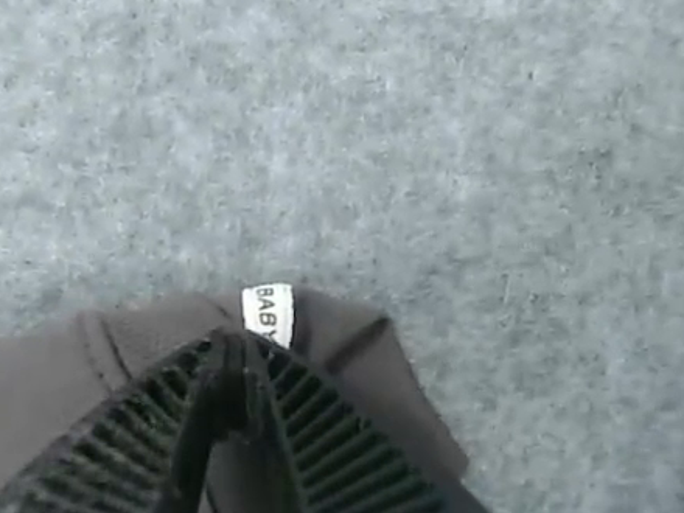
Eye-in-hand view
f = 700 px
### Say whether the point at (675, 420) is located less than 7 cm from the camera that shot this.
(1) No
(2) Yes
1

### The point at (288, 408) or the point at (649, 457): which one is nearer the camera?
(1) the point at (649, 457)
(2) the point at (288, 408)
2

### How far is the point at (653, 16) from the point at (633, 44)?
0.8 cm

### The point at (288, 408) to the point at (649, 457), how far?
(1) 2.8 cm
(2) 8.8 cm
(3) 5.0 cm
2

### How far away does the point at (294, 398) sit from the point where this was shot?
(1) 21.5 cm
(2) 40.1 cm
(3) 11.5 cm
3

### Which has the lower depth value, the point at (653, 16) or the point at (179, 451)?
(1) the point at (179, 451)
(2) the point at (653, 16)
1

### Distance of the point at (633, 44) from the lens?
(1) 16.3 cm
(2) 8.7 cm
1

